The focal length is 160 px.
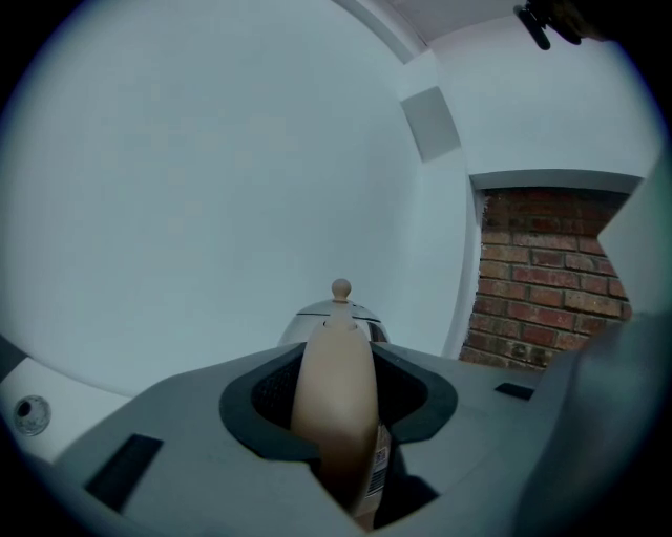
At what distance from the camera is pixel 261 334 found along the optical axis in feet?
0.65

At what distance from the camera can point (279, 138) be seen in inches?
7.09

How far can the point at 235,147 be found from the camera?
0.15m

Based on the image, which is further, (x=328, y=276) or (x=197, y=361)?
(x=328, y=276)

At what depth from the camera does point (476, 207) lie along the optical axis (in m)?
0.41

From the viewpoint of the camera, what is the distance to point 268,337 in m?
0.20

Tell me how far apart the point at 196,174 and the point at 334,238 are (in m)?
0.21

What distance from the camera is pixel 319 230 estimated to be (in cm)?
23.9

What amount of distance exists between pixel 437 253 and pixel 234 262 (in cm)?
43.4

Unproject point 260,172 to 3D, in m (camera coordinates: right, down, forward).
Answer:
(-0.093, -0.120, 0.175)

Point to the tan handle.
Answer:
[336, 389]

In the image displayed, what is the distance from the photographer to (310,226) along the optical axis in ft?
0.75

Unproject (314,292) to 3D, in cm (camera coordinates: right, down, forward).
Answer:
(-3.0, 4.1, 24.5)

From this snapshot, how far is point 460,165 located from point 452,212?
0.528ft

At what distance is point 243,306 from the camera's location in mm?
182

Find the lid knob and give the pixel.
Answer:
[341,288]

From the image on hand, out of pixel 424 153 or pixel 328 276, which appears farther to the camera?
pixel 424 153

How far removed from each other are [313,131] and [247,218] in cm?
17.8
